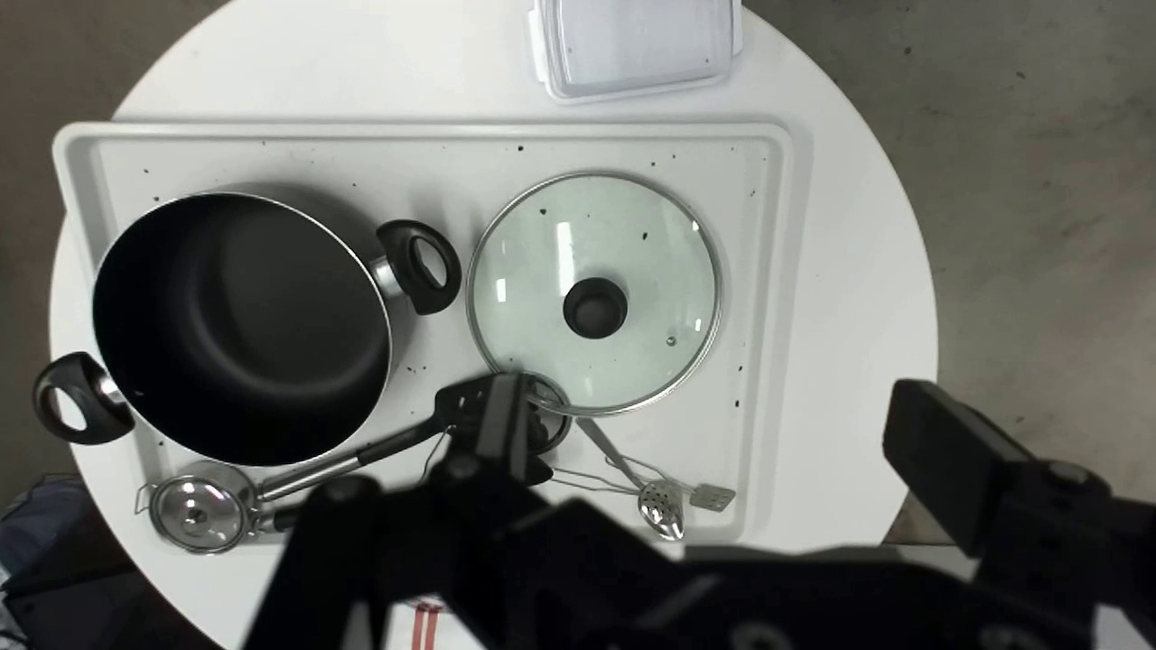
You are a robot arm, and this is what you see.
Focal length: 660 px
Operator: Estimate the camera's range to the pot at (250, 278). Tell me briefly.
Robot: Around 64.2 cm.
Operator: Measure the lid at (596, 278) to the pot at (250, 278), straight line. Tell me briefly.
Robot: 33.5 cm
Operator: is the lid at (596, 278) over 10 cm wide
Robot: yep
Operator: What is the distance between the camera and the lid at (596, 278)? Answer in a sentence.
Robot: The camera is 61.8 cm from the lid at (596, 278).
